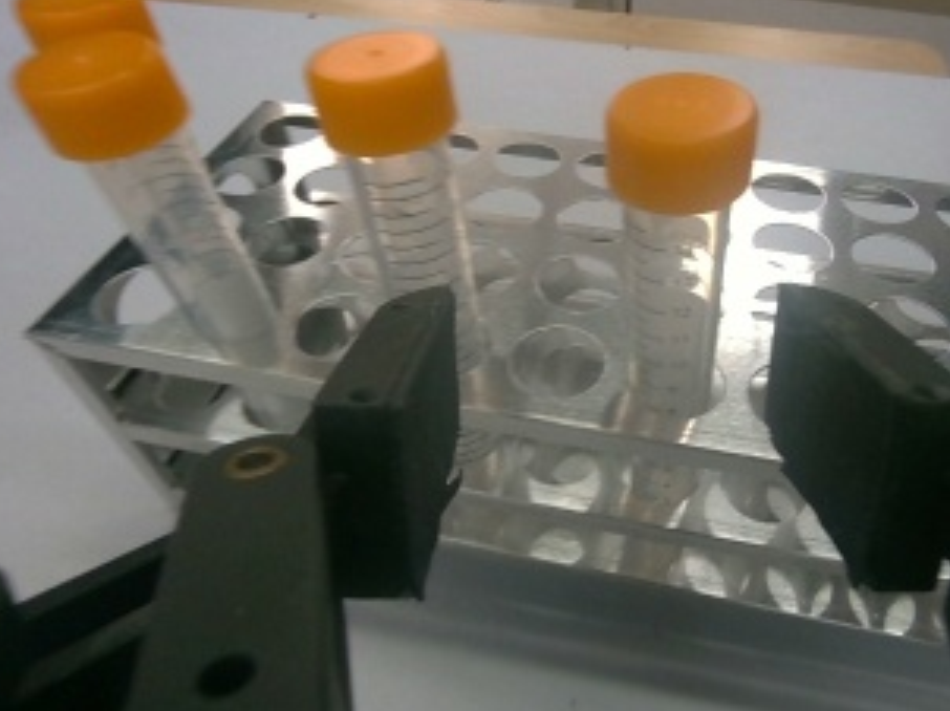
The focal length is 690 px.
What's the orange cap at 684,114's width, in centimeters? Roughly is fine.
2
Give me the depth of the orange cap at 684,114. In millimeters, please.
90
